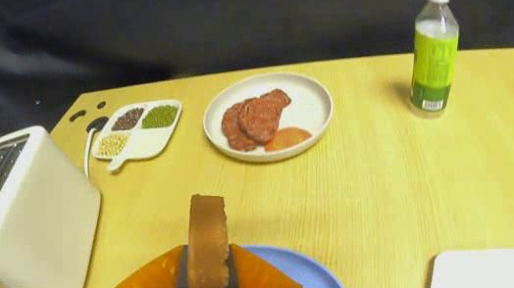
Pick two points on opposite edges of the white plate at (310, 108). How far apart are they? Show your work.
Real size ≈ 20.4 cm
Edges: (204, 130), (333, 104)
Size in the image = √((333 - 204)² + (130 - 104)²) = 132 px
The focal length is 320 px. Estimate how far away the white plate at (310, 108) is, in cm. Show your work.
Distance = focal length · real size / size in the image = 320 · 20.4 / 132 = 49.5 cm
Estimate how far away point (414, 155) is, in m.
0.36
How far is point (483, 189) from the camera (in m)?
0.28
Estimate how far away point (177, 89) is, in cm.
65.6
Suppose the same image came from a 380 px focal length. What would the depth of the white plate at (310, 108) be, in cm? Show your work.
Distance = focal length · real size / size in the image = 380 · 20.4 / 132 = 58.7 cm
